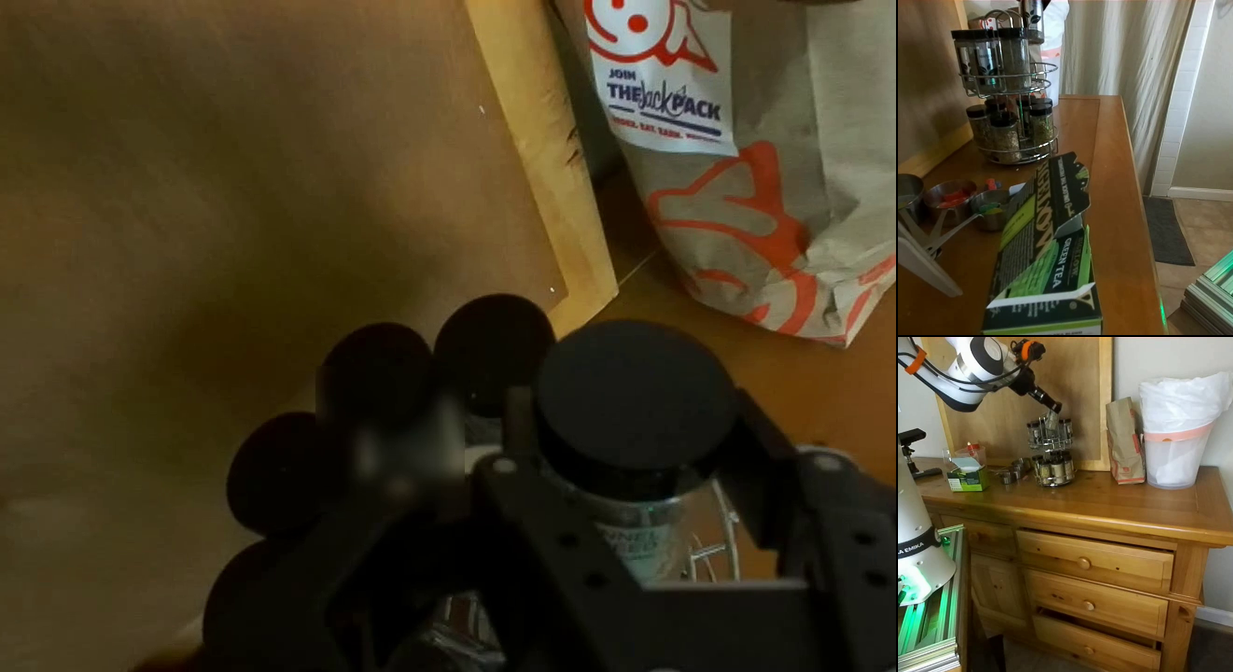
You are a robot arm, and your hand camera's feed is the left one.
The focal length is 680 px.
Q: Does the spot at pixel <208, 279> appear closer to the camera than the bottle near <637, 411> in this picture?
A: Nope.
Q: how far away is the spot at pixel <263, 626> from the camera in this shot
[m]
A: I'd say 0.09 metres.
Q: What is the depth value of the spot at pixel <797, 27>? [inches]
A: It's roughly 9 inches from the lens.
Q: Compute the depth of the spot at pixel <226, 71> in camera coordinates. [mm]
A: Roughly 261 millimetres.
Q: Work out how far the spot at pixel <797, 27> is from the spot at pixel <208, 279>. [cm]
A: 25 centimetres
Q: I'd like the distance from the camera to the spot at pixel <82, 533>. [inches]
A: The spot at pixel <82, 533> sits about 13 inches away.
